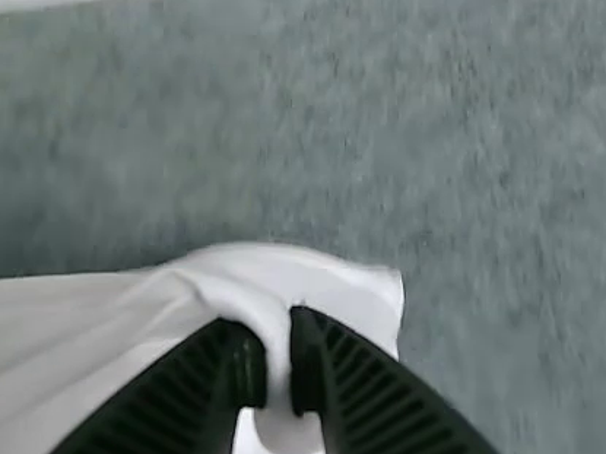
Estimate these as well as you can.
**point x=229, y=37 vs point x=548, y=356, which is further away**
That would be point x=229, y=37.

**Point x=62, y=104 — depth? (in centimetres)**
Close to 32.7 cm.

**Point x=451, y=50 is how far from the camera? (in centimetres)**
About 31.4 cm from the camera.

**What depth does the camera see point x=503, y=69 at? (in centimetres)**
That's 30.6 cm.

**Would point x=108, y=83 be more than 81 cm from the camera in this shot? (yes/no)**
no

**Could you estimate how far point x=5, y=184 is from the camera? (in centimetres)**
31.1 cm or so.

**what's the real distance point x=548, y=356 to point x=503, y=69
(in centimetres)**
Estimated: 13.9 cm.

